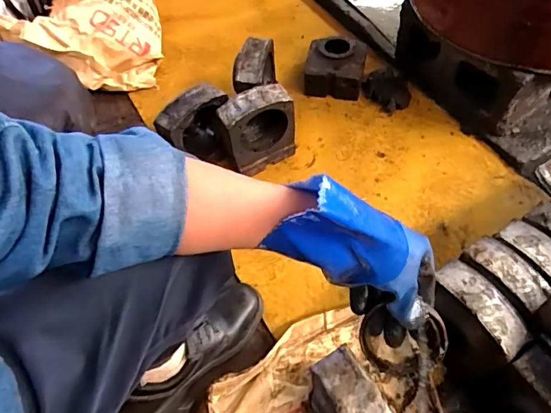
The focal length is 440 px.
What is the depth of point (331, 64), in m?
1.189
